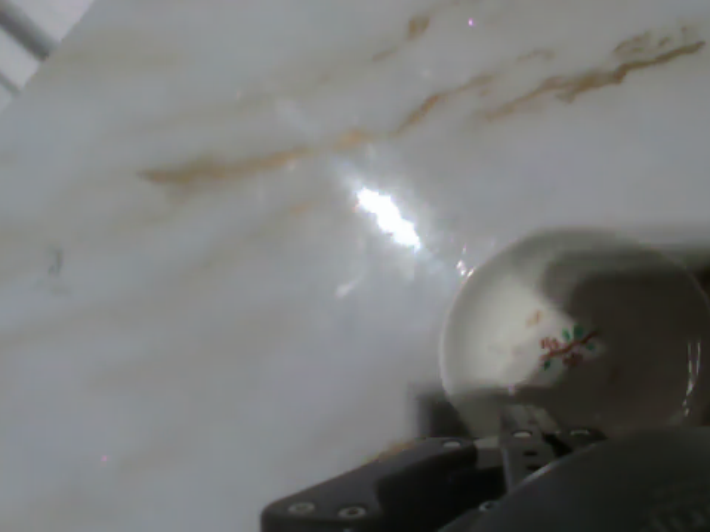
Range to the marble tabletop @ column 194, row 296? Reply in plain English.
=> The marble tabletop @ column 194, row 296 has a depth from the camera of 0.285 m.
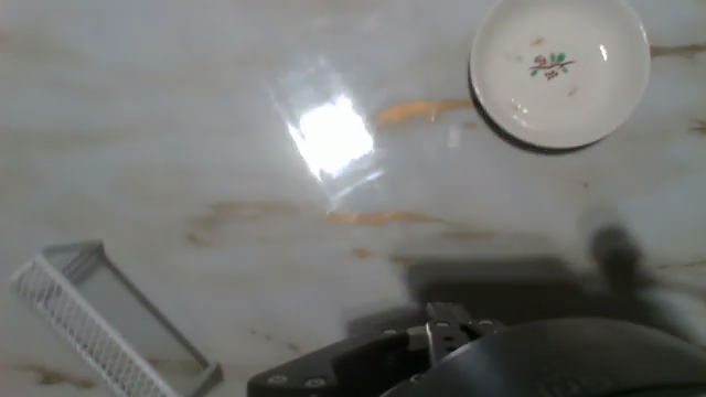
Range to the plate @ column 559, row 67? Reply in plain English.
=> The plate @ column 559, row 67 has a depth from the camera of 0.309 m.
